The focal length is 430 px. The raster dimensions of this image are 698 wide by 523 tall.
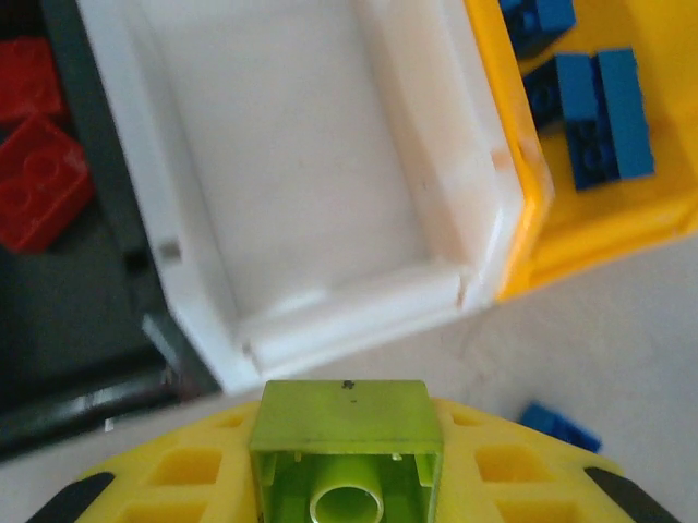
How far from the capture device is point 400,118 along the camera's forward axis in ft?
0.665

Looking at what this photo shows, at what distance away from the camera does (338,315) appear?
0.169 m

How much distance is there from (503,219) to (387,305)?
55mm

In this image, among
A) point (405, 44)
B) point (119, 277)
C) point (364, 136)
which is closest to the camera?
point (405, 44)

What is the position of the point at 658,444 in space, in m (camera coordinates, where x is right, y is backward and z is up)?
(0.177, -0.238, -0.102)

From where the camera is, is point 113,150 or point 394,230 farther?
point 394,230

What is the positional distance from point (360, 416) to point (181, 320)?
7.9 cm

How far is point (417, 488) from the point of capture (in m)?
0.072

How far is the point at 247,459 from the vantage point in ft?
0.216

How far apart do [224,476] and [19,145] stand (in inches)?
6.99

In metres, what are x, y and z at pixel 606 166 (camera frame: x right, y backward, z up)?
(0.129, -0.208, 0.047)

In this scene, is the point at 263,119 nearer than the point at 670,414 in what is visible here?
Yes

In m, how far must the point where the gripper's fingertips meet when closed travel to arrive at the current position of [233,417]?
0.025

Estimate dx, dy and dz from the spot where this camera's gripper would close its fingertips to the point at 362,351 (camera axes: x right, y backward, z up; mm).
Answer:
(9, -122, -9)

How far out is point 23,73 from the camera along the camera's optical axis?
176mm

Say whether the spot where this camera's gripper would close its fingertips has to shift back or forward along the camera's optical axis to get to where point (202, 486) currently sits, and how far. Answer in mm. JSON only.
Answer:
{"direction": "back", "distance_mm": 34}

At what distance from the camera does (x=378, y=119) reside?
0.217 metres

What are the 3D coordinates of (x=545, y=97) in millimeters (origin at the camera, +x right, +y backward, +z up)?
(100, -208, 81)

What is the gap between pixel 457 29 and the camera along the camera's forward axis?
0.143 meters

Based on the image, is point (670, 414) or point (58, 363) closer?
point (58, 363)

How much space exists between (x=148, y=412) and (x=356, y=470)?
12.4cm

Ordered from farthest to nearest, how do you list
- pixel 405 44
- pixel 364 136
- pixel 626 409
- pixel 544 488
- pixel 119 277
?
pixel 626 409 → pixel 364 136 → pixel 119 277 → pixel 405 44 → pixel 544 488

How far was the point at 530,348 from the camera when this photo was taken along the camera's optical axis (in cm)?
22.8

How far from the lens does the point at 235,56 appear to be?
207 mm

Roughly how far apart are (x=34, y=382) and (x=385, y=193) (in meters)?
0.184

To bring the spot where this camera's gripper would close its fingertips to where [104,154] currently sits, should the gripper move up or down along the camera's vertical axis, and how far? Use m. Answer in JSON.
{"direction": "up", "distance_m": 0.067}

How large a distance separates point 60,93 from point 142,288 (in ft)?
0.366
